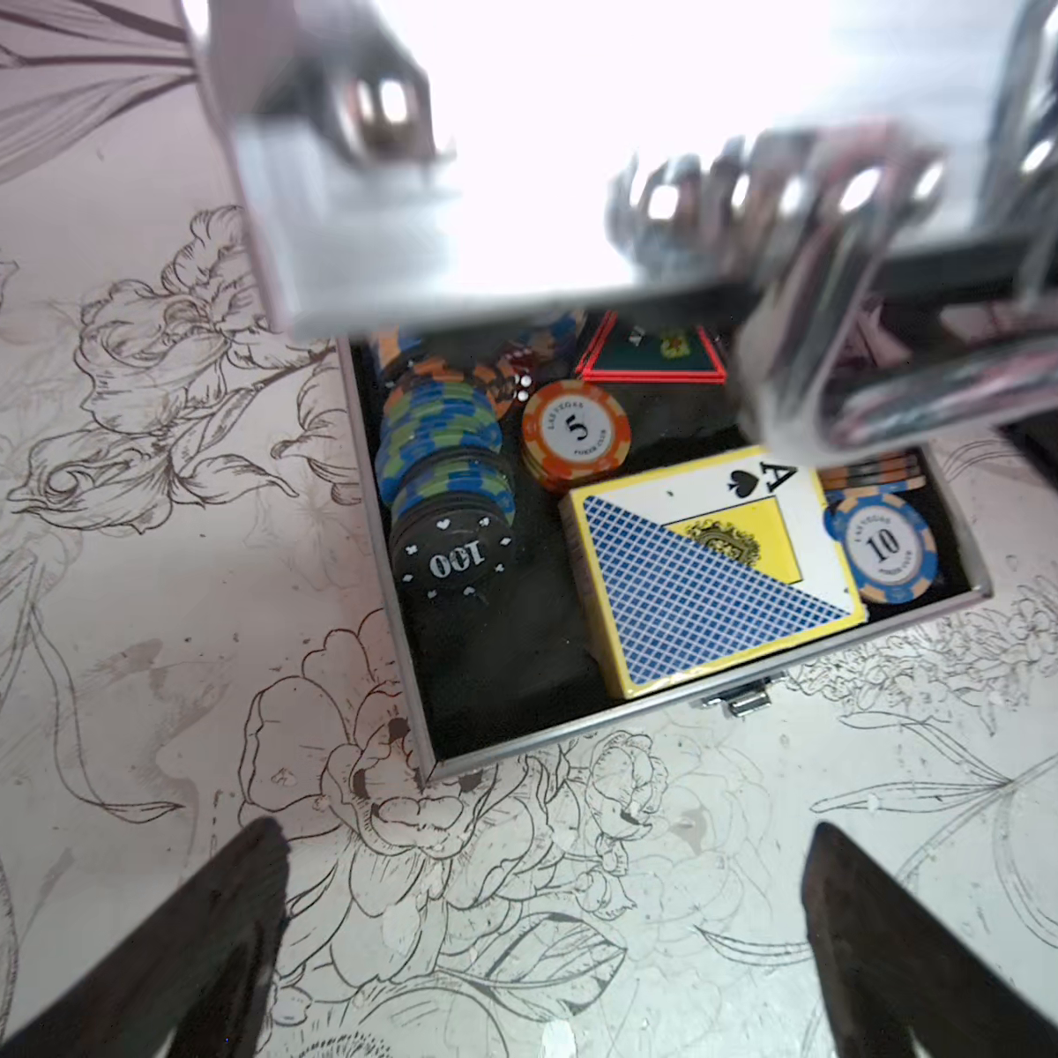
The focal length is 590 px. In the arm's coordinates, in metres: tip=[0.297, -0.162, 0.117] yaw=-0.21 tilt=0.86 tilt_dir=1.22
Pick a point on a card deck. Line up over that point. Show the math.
Card deck: at (701, 566)
Going straight down, the gripper lands at: (496, 812)
Offset right in the picture ≈ 0.062 m
Offset up in the picture ≈ 0.069 m
Picture right, in the arm's axes = (cos(yaw), sin(yaw)) = (cos(-0.21), sin(-0.21)) = (0.978, -0.208)
Picture up, in the arm's axes = (-sin(yaw), cos(yaw)) = (0.208, 0.978)
Move = offset right * picture right + offset up * picture up = 0.062 * (0.978, -0.208) + 0.069 * (0.208, 0.978) = (0.075, 0.055) m
Goal = tip + move = (0.297, -0.162) + (0.075, 0.055) = (0.372, -0.107) m
Length of the move = sqrt(0.075^2 + 0.055^2) = 0.093 m
Lined up already (within 0.02 m)? 0.093 >= 0.02, so no
